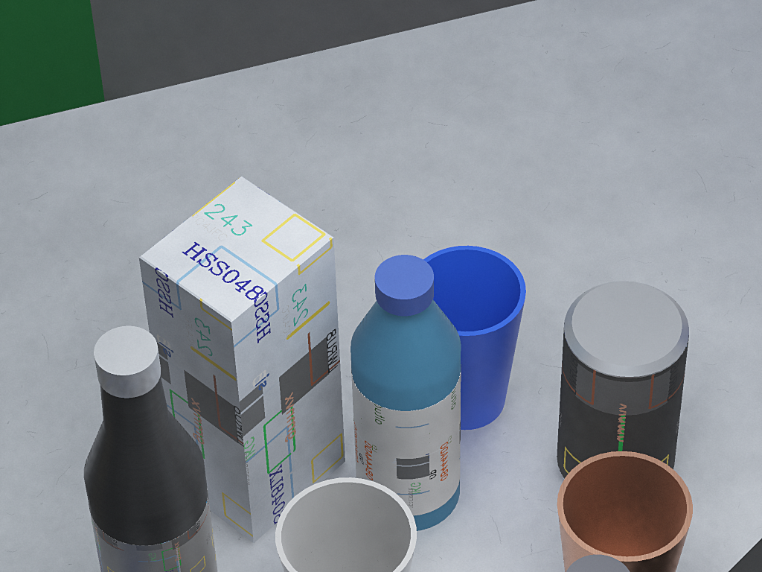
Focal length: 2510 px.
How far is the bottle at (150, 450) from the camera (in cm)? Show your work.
Actual span ≈ 5.6 cm
Endpoints: (86, 459), (198, 445)
Apparent span = √((198 - 86)² + (459 - 445)²) = 113 px
Depth = focal length × actual span / apparent span = 2510 × 5.6 / 113 = 124.4 cm
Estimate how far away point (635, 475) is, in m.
1.299
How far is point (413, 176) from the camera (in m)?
1.562
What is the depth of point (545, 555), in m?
1.373
